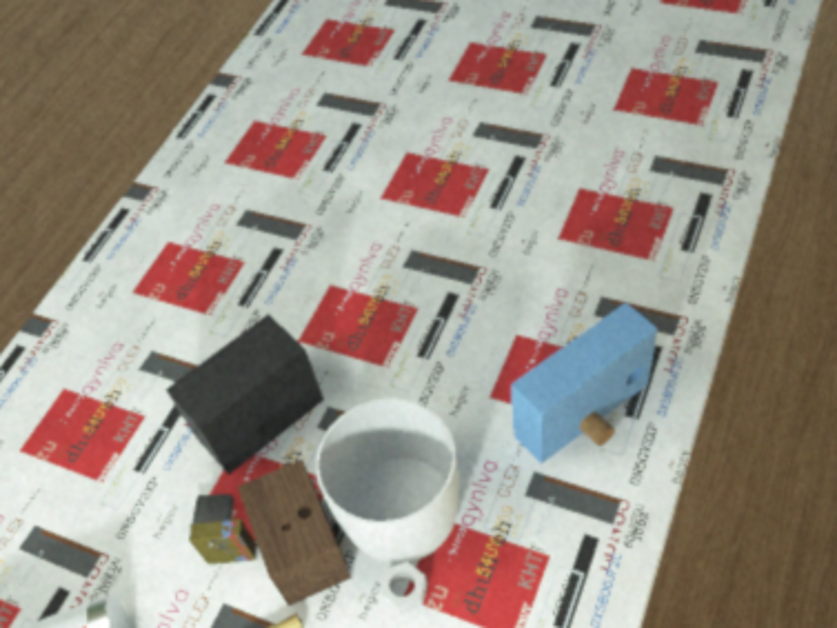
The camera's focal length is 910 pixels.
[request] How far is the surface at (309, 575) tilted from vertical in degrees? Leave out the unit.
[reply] 0
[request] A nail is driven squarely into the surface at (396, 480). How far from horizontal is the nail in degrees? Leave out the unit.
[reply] 90
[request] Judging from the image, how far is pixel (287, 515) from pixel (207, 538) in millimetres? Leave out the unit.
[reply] 68
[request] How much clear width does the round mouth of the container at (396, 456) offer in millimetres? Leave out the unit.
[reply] 102
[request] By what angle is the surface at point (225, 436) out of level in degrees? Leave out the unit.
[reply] 90
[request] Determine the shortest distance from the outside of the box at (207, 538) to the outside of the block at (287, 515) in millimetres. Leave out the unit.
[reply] 7
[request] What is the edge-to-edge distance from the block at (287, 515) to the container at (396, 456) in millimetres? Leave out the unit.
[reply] 5
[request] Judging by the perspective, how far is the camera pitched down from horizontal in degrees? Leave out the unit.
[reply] 52
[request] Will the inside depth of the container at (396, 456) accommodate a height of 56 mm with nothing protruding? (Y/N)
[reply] Y
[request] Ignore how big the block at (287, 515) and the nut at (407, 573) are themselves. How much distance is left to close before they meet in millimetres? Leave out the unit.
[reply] 28
